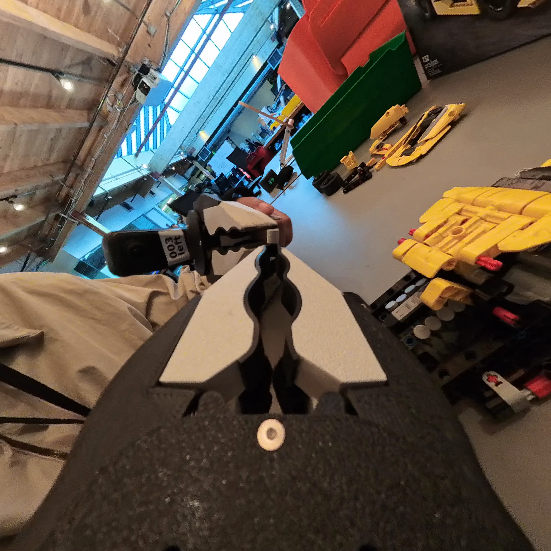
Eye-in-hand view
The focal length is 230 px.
Operator: Let me know the depth of the spot at (530,304). Measure in centimetres. Just the number.
Robot: 11.5
Operator: Let me know the depth of the spot at (505,139). Measure in centimetres. Just the number.
Robot: 23.0
Operator: Let me know the depth of the spot at (5,446). Measure in centimetres. Just the number.
Robot: 24.6
Operator: Let me know the depth of the spot at (238,273). Measure in centimetres. Just the number.
Robot: 10.9
Operator: Let me know the depth of the spot at (542,368). Measure in centimetres. Just the number.
Robot: 11.2
Operator: Let me know the depth of the spot at (447,43). Measure in centimetres. Just the number.
Robot: 37.8
